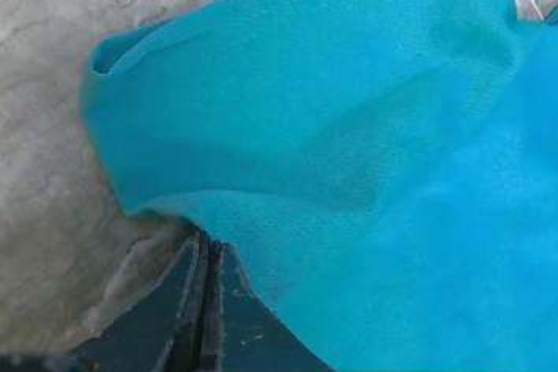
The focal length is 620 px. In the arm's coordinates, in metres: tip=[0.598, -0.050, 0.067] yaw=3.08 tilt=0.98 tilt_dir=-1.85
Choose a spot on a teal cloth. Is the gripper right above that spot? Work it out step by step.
Teal cloth: at (454, 186)
Going straight down, the gripper lands at: (175, 247)
Gap right in the picture ≈ 0.103 m
Gap up in the picture ≈ 0.021 m
Picture right, in the arm's axes = (cos(yaw), sin(yaw)) = (cos(3.08), sin(3.08)) = (-0.998, 0.062)
Picture up, in the arm's axes = (-sin(yaw), cos(yaw)) = (-0.062, -0.998)
Move = gap right × picture right + gap up × picture up = 0.103 × (-0.998, 0.062) + 0.021 × (-0.062, -0.998) = (-0.104, -0.015) m
New position = tip + move = (0.598, -0.050) + (-0.104, -0.015) = (0.494, -0.065) m
Distance to move = √((-0.104)² + (-0.015)²) = 0.105 m
Lined up (within 0.02 m)? 0.105 ≥ 0.02, so no
